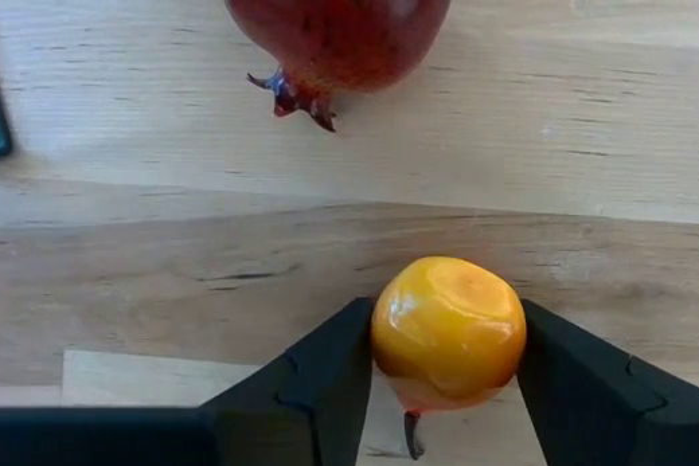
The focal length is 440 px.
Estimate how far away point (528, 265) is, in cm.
10.5
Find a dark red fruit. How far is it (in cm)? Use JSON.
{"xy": [336, 35], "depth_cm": 7.2}
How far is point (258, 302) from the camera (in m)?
0.109
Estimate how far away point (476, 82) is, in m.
0.104
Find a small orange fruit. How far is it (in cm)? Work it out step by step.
Pixel: (446, 331)
Edges: (389, 282), (486, 401)
Size in pixels = sqrt((486 - 389)^2 + (401 - 282)^2) = 154 px
Physical size: about 2.9 cm
Distance = focal length * physical size / size in pixels = 440 * 2.9 / 154 = 8.3 cm
